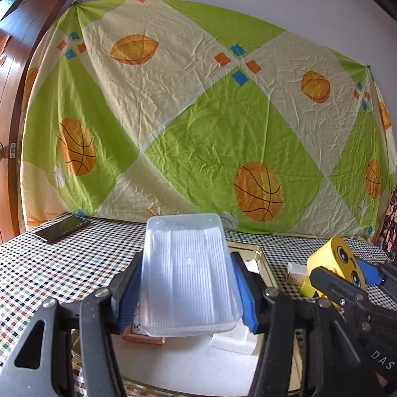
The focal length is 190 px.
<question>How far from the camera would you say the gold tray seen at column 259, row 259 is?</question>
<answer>0.306m</answer>
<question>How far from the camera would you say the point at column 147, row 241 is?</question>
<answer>0.110m</answer>
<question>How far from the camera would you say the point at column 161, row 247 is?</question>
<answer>0.108m</answer>
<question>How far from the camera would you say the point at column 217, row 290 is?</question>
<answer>0.090m</answer>
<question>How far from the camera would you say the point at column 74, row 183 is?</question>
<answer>0.435m</answer>
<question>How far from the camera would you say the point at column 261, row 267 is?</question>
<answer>0.286m</answer>
